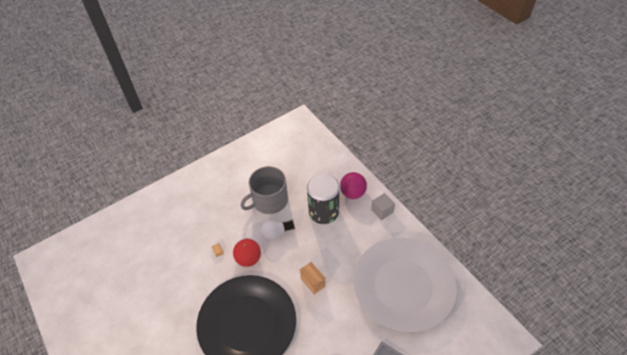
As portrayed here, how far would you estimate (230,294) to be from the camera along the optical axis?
1.105m

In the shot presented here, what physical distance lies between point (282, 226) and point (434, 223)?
3.371 feet

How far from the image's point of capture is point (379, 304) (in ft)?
3.558

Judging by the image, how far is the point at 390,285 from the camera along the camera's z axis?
1113 millimetres

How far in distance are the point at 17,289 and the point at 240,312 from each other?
1292 mm

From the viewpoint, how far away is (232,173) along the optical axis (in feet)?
4.323

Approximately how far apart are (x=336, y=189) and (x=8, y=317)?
1462 millimetres

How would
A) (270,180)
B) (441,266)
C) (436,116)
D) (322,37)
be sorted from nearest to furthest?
1. (441,266)
2. (270,180)
3. (436,116)
4. (322,37)

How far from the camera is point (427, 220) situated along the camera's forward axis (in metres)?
2.048

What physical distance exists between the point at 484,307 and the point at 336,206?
1.250 ft

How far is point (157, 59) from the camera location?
8.873ft

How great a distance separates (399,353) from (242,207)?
0.474m

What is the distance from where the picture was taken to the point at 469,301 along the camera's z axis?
42.93 inches

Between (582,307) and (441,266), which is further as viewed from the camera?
(582,307)

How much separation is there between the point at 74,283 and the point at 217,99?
1502 millimetres

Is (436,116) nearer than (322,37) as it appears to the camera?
Yes

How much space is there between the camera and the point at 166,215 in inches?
48.98

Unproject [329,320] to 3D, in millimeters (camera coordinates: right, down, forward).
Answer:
(34, 301, 1074)

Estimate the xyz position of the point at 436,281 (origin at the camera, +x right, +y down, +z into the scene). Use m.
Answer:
(0.265, 0.225, 1.113)

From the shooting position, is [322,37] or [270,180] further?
[322,37]

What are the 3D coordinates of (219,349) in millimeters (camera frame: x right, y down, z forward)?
(-193, 350, 1032)

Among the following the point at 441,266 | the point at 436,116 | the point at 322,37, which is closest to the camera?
the point at 441,266

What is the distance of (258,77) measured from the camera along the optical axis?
8.500 ft
